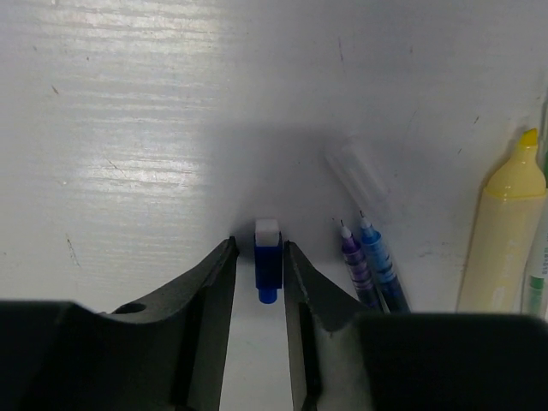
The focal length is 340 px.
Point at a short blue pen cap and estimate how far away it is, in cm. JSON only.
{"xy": [268, 261], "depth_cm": 14.7}
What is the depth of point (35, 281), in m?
0.154
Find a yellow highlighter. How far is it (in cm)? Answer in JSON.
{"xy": [505, 231], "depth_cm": 14.3}
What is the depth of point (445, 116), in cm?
12.7
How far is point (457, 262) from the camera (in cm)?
15.9
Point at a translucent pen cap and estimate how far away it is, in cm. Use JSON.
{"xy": [355, 171], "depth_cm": 13.5}
